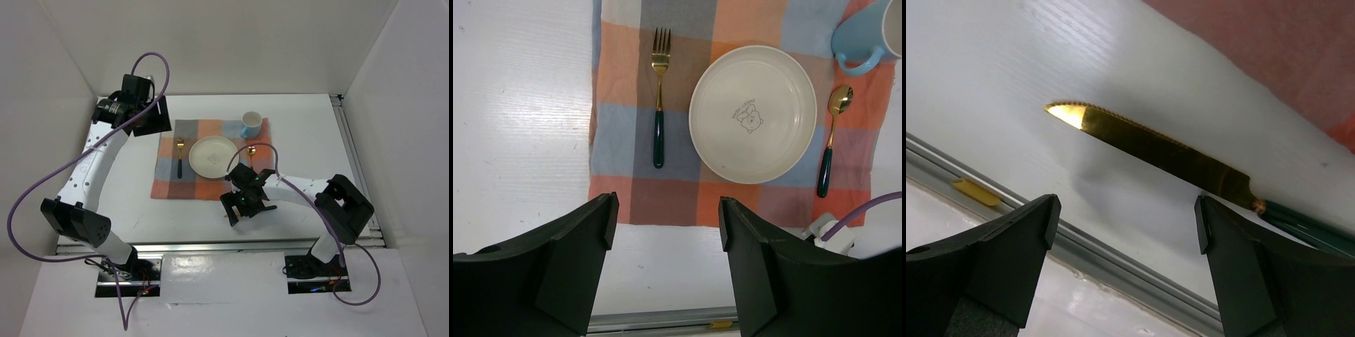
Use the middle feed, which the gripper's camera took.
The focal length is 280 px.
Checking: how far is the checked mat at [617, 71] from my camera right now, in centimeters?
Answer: around 36.6 cm
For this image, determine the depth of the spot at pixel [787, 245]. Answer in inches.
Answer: around 3.2 in
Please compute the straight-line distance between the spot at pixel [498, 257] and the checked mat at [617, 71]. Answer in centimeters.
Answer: around 34.1 cm
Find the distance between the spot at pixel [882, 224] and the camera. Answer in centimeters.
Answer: around 51.1 cm
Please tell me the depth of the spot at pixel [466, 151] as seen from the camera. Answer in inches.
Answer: around 14.3 in
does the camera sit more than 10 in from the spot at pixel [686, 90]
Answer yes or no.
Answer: yes
